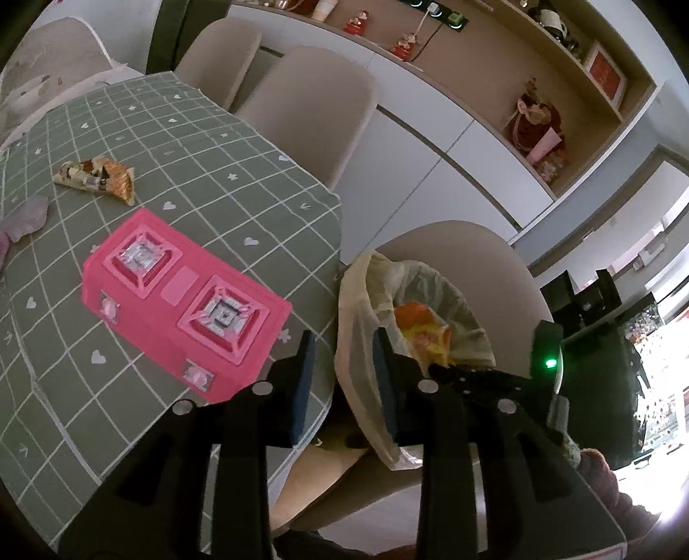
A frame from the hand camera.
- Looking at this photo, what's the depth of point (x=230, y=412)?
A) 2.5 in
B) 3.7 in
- A
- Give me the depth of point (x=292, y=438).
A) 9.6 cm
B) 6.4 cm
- B
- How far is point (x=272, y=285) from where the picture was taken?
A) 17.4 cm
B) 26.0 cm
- B
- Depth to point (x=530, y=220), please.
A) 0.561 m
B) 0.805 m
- B
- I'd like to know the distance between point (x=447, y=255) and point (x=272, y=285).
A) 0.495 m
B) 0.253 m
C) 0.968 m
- B
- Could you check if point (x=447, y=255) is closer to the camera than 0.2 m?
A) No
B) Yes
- A
